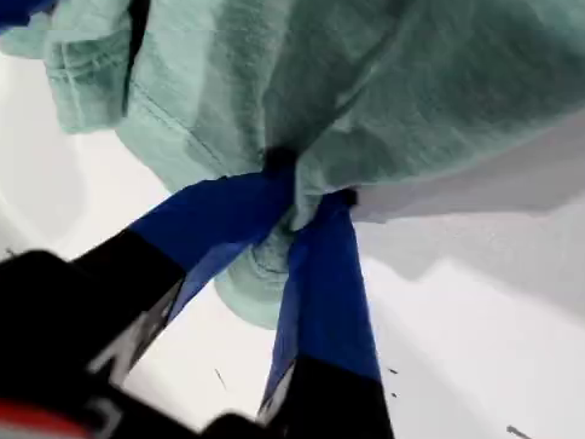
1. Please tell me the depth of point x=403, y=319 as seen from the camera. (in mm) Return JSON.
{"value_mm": 172}
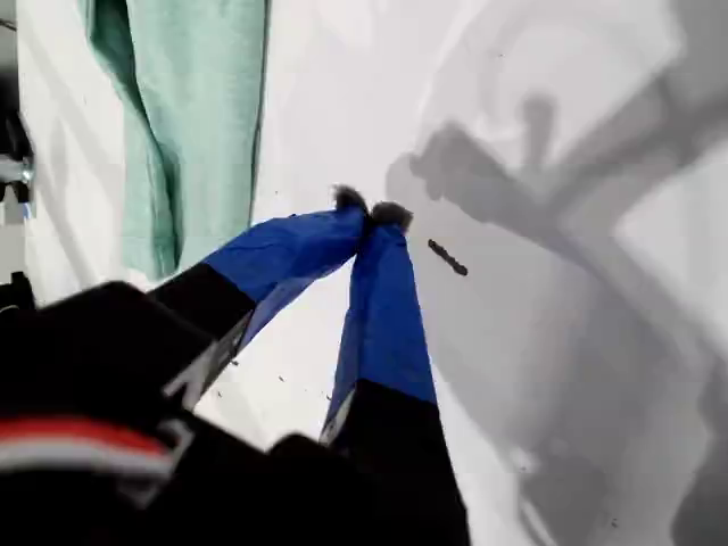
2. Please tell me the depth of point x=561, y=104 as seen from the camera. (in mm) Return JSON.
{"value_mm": 145}
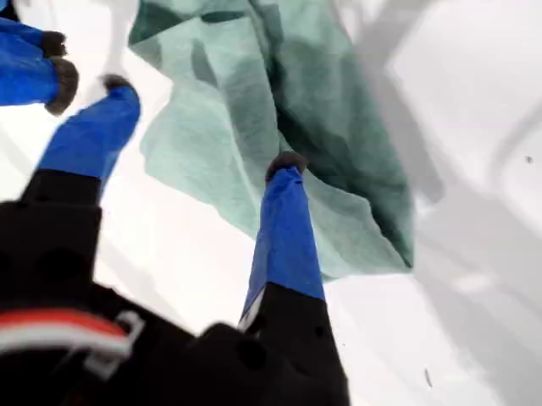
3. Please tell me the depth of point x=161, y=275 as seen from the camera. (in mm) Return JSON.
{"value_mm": 422}
